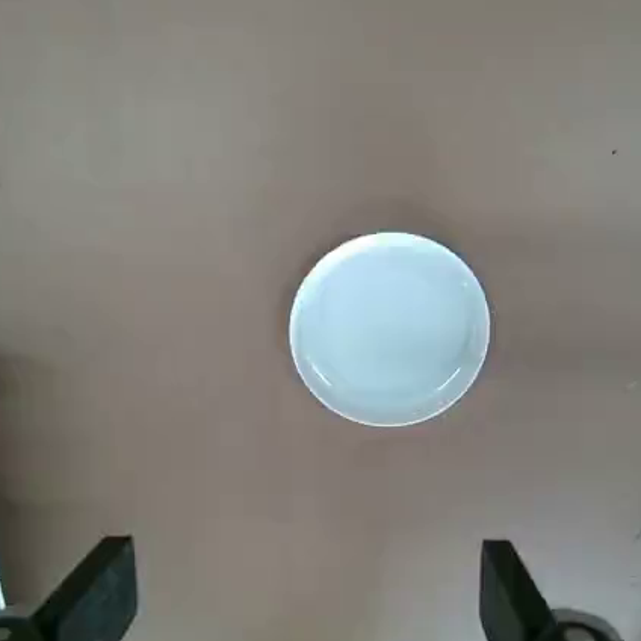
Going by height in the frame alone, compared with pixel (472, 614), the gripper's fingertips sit higher.
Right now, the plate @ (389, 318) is 41.4cm from the gripper tips.
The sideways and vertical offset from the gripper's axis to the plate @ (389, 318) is 4.5cm right and 3.7cm up.
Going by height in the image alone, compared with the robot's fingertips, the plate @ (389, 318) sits higher.
